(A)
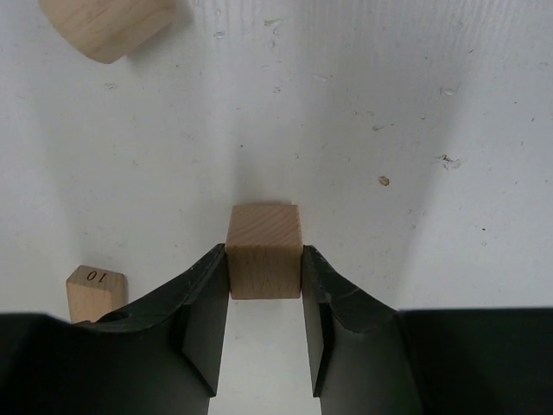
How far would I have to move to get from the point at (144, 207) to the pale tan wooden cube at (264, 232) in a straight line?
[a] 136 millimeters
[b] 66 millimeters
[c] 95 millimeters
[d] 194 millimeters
b
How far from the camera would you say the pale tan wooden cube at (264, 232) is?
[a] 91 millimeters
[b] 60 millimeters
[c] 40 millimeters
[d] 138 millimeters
d
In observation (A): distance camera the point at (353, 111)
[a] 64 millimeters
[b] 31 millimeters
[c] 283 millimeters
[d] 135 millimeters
d
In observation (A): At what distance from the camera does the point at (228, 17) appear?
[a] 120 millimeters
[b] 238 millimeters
a
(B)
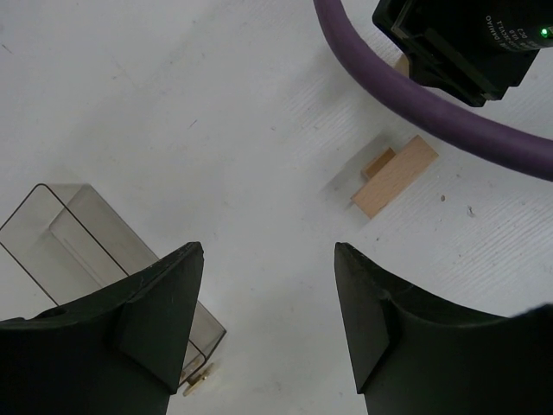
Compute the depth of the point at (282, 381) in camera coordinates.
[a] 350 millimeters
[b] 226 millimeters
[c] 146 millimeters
a
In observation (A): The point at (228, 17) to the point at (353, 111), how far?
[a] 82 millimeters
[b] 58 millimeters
b
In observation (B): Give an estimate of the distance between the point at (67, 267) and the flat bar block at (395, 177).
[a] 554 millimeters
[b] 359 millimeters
b
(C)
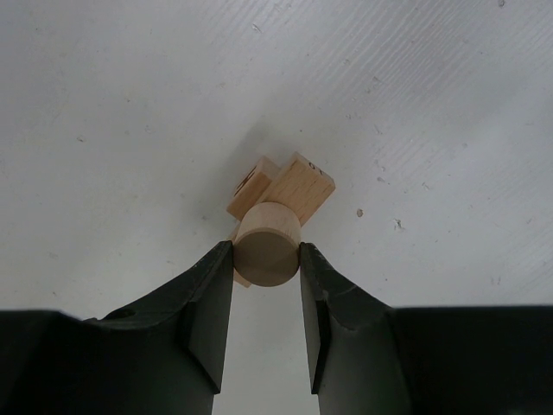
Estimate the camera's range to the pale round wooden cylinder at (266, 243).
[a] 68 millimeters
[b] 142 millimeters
b
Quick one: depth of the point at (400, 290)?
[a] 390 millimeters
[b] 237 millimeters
b
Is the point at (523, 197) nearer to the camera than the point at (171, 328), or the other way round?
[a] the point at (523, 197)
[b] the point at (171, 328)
b
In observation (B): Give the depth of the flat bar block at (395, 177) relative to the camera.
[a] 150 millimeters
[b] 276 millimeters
b
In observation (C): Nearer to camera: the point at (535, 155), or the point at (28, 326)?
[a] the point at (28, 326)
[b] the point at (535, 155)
a
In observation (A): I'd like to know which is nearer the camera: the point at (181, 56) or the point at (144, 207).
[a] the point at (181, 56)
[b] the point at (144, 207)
a
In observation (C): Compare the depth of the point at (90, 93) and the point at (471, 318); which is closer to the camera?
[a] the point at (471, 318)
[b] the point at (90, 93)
a
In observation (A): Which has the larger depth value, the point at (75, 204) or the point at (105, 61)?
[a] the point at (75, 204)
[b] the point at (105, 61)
a
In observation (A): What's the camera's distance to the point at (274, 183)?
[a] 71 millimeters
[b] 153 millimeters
b
